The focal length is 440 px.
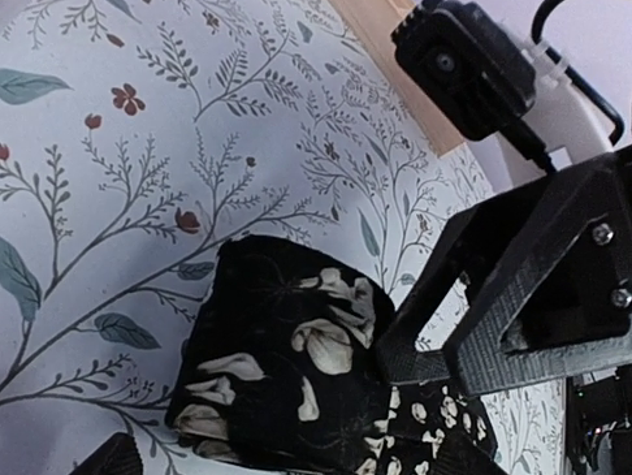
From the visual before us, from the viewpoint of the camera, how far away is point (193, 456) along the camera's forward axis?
0.129 metres

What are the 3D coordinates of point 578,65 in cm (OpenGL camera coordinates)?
(38.0, 24.3, -53.2)

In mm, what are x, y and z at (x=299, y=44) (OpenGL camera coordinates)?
(-11, 149, -322)

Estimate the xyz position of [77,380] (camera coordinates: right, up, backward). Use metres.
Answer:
(-0.069, -0.042, -0.112)

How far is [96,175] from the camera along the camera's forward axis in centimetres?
14.6

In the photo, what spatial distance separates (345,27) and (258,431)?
1.389ft

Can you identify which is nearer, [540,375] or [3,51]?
[540,375]

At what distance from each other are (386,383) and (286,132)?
16.5 centimetres

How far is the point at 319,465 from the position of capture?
10.8cm

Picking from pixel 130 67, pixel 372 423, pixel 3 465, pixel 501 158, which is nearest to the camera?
pixel 3 465

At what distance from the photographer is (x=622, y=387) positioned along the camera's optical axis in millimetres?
454

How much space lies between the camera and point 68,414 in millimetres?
106

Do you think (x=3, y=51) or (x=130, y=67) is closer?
(x=3, y=51)

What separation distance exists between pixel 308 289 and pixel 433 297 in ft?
0.152

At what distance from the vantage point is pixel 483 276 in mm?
161

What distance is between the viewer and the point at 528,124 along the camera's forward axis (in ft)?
0.524

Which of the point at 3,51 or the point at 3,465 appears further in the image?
the point at 3,51

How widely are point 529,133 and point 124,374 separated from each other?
170 mm

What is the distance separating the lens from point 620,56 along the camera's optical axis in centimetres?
49.6

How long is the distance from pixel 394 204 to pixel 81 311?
0.240 m

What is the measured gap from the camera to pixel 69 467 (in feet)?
0.324

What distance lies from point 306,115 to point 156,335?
0.185m

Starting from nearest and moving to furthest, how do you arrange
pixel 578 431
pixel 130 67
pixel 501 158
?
pixel 130 67, pixel 578 431, pixel 501 158
